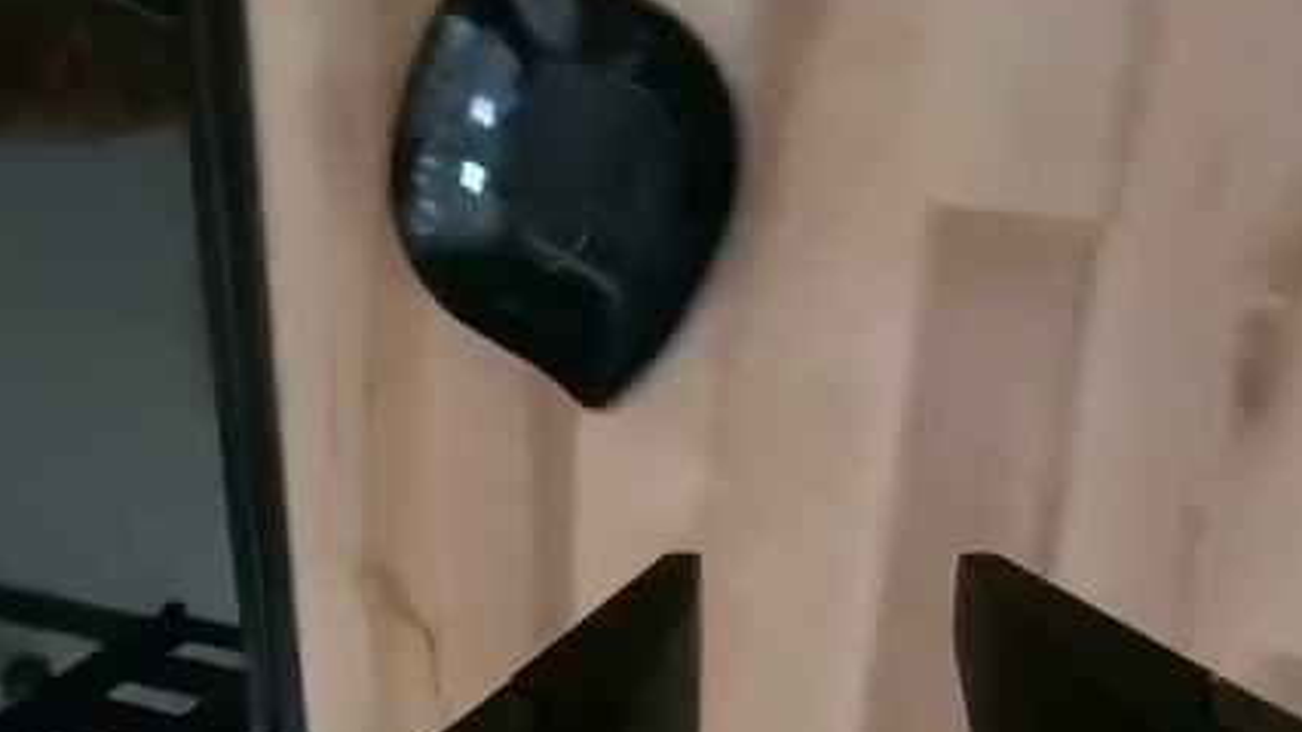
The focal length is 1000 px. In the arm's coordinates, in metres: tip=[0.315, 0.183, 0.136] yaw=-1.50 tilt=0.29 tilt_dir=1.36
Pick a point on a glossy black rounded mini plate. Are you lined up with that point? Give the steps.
Glossy black rounded mini plate: pixel (562, 154)
Going straight down, the gripper lands at: (960, 340)
Error right in the image ≈ -0.088 m
Error up in the image ≈ 0.043 m
Image right, in the arm's axes = (cos(yaw), sin(yaw)) = (cos(-1.50), sin(-1.50)) = (0.071, -0.997)
Image up, in the arm's axes = (-sin(yaw), cos(yaw)) = (0.997, 0.071)
Move = error right × image right + error up × image up = -0.088 × (0.071, -0.997) + 0.043 × (0.997, 0.071) = (0.037, 0.091) m
Goal = tip + move = (0.315, 0.183) + (0.037, 0.091) = (0.352, 0.274) m
Length of the move = √(0.037² + 0.091²) = 0.098 m
Lined up (within 0.02 m)? 0.098 ≥ 0.02, so no
